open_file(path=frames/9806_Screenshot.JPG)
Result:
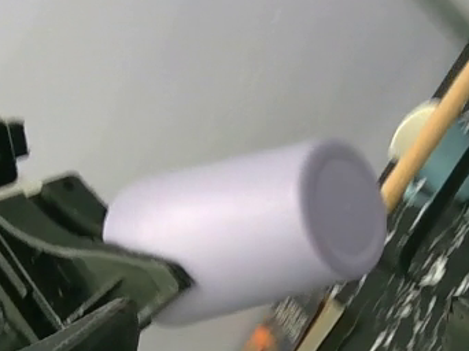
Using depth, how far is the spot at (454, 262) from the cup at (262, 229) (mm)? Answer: roughly 467 millimeters
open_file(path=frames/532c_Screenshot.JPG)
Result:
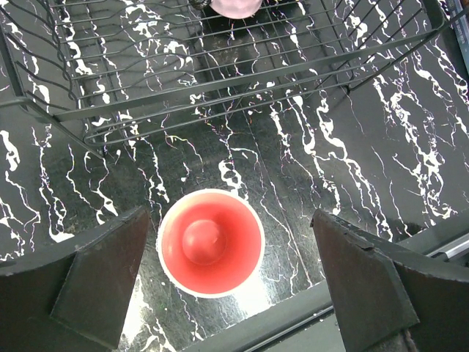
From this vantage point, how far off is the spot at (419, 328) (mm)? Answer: roughly 68 millimeters
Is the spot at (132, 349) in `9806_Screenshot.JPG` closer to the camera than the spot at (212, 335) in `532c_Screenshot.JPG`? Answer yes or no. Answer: yes
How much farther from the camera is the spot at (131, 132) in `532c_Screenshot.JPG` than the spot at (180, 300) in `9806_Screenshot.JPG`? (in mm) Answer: 123 millimeters
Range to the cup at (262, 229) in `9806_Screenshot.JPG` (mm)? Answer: roughly 220 millimeters
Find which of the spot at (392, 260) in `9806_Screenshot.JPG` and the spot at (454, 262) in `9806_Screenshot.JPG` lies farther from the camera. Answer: the spot at (392, 260) in `9806_Screenshot.JPG`
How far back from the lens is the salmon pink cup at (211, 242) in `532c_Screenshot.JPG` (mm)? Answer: roughly 308 millimeters
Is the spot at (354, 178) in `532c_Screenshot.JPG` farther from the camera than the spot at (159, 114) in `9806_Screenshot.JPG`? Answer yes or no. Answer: no
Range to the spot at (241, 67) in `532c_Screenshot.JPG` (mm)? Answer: roughly 423 millimeters
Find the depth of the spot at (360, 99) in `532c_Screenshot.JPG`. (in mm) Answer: roughly 453 millimeters
